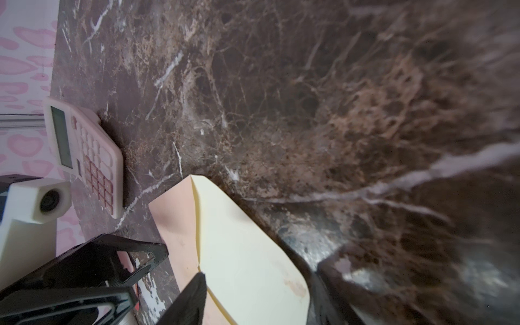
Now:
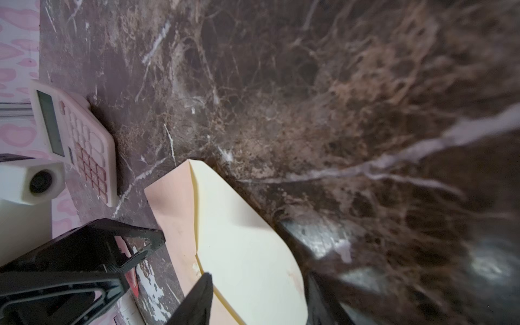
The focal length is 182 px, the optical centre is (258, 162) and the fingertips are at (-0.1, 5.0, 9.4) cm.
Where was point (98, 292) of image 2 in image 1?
[106, 307]
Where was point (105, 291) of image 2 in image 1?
[115, 306]
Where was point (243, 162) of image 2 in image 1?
[249, 182]
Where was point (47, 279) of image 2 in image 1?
[58, 296]
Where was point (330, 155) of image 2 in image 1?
[331, 179]
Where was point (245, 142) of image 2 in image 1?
[251, 163]
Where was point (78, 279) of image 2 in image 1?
[89, 295]
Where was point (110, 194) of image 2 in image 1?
[116, 206]
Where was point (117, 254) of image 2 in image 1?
[120, 270]
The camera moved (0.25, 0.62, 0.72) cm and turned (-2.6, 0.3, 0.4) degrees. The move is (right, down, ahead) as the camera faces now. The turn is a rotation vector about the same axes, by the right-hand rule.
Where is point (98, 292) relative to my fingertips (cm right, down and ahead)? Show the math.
Same point in image 1: (106, 307)
Lens distortion: small, but non-square pixels can throw off triangulation
Depth by eye ~ 13.9 cm
Right of the camera ~ -12.3 cm
Down from the camera ~ 9.3 cm
Offset = (right, down, depth) - fingertips = (-12.3, 9.3, 13.9) - (-0.1, 5.0, 9.4) = (-12.2, 4.3, 4.5) cm
Between the fingers? no
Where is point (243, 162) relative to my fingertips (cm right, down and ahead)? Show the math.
Same point in image 1: (249, 182)
Lens distortion: small, but non-square pixels can throw off triangulation
Depth by eye ~ 10.6 cm
Right of the camera = (x - centre x) * depth / focal length = (243 - 258) * 10.6 / 182 = -0.9 cm
Down from the camera = (y - centre y) * depth / focal length = (162 - 162) * 10.6 / 182 = 0.0 cm
Offset = (right, down, depth) - fingertips = (-0.9, 0.0, 10.6) - (-0.1, 5.0, 9.4) = (-0.8, -5.0, 1.2) cm
Between the fingers? no
